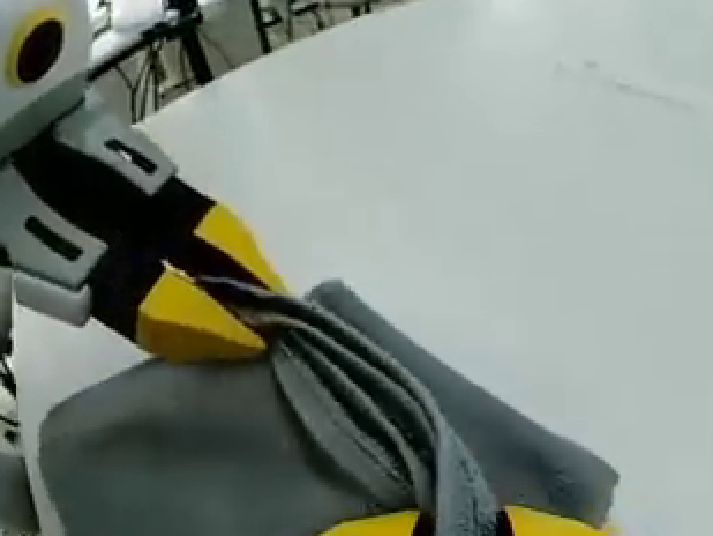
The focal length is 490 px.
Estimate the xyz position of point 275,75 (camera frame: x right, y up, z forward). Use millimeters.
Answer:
(-119, 264, 636)

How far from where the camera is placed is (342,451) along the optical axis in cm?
14.8

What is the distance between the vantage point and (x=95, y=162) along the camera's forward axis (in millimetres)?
180

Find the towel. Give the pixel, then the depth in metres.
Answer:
(181, 474), 0.161 metres

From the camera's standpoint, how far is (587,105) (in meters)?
0.378

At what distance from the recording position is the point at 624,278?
0.230 m

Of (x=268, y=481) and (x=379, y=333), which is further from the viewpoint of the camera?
(x=379, y=333)

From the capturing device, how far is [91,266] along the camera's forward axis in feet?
0.511

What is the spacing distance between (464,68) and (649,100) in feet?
0.672

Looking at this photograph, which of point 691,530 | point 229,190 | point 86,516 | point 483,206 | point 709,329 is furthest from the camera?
point 229,190

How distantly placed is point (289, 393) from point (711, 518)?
0.549 ft

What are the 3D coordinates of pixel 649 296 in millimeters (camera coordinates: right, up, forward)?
(148, -13, 217)

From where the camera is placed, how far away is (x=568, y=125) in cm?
35.6

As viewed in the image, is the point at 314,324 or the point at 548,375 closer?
the point at 314,324

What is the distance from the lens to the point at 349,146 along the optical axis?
0.410 m

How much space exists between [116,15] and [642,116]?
3.149ft

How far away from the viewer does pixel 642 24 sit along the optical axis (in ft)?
1.755

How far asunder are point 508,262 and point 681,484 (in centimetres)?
15.1
